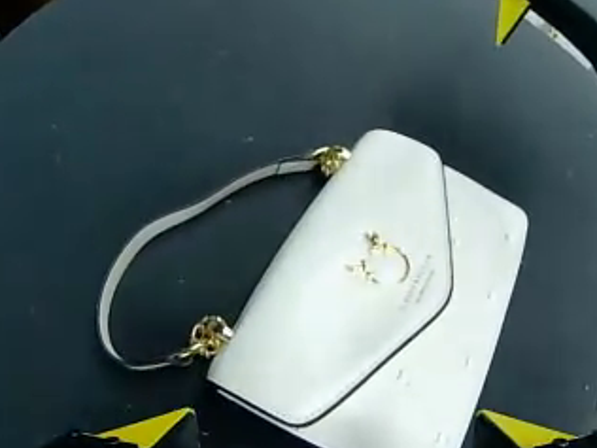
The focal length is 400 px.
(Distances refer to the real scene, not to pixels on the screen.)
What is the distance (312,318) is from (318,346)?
15 millimetres

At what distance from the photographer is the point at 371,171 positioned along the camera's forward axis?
0.814 ft

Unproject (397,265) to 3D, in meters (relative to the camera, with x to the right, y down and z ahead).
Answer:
(0.054, 0.022, 0.213)

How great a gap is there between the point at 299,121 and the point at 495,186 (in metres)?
0.184

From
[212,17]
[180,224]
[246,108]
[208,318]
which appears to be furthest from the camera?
[212,17]

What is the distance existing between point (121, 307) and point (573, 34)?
1.120m

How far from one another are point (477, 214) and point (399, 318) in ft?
0.320

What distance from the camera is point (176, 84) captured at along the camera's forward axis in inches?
12.39

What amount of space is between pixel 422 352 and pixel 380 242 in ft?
0.212

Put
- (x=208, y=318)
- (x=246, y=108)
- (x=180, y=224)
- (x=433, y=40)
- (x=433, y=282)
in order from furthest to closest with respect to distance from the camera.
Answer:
1. (x=433, y=40)
2. (x=246, y=108)
3. (x=180, y=224)
4. (x=208, y=318)
5. (x=433, y=282)

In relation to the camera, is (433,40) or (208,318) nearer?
(208,318)

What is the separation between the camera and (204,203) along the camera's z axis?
0.848 feet

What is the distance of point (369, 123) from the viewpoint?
1.090 ft

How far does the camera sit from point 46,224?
9.53 inches

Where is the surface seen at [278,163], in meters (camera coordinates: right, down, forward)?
(-0.014, -0.043, 0.282)

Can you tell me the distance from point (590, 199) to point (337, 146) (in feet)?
0.987

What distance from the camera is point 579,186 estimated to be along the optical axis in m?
0.368

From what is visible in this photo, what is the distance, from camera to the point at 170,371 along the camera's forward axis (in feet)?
0.715

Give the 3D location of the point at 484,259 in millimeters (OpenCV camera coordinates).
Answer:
(114, 20, 228)

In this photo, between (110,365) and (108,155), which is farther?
(108,155)

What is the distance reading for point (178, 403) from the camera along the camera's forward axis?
0.210m

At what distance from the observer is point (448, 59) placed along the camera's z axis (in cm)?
40.8

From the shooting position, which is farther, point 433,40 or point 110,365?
point 433,40
